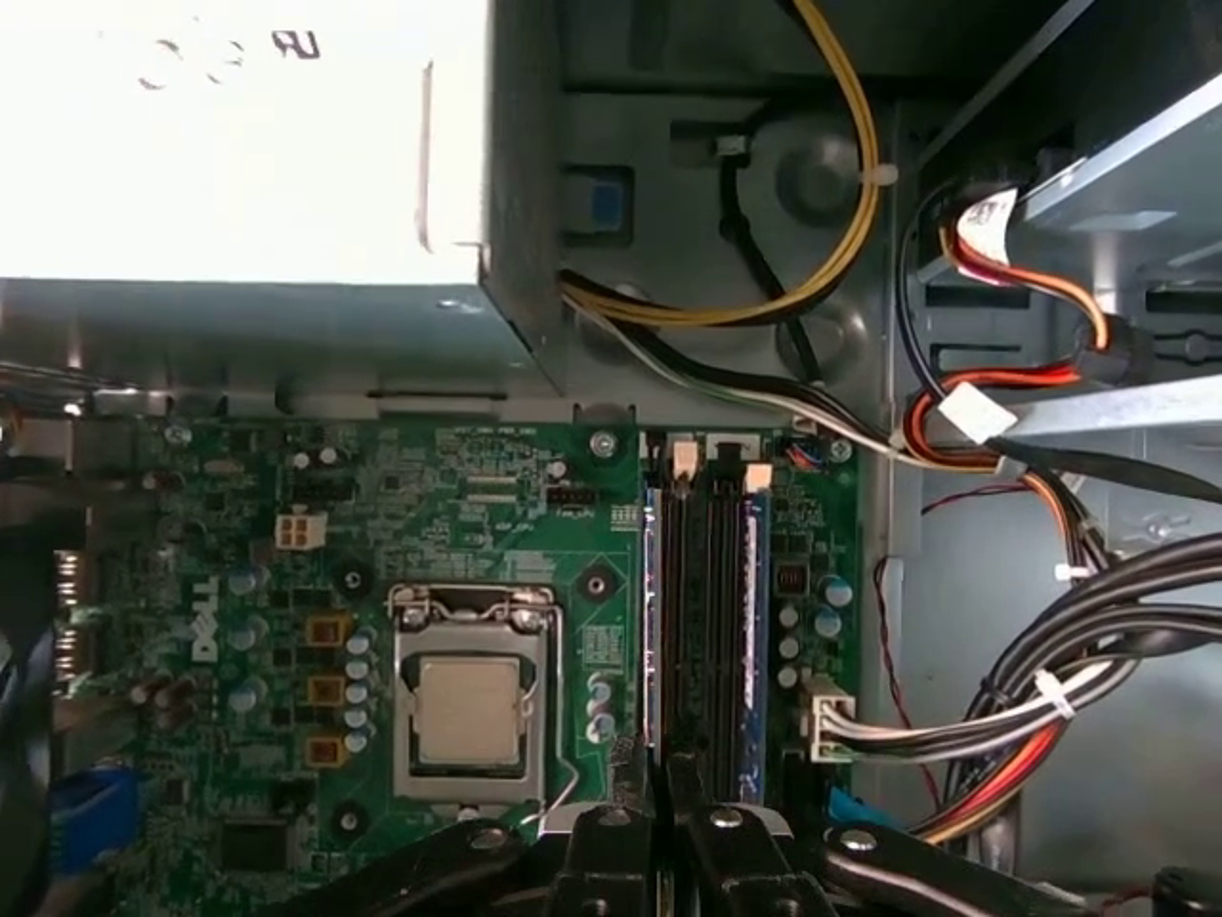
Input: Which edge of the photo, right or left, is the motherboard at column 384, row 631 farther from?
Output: right
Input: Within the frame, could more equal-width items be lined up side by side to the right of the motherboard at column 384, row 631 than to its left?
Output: yes
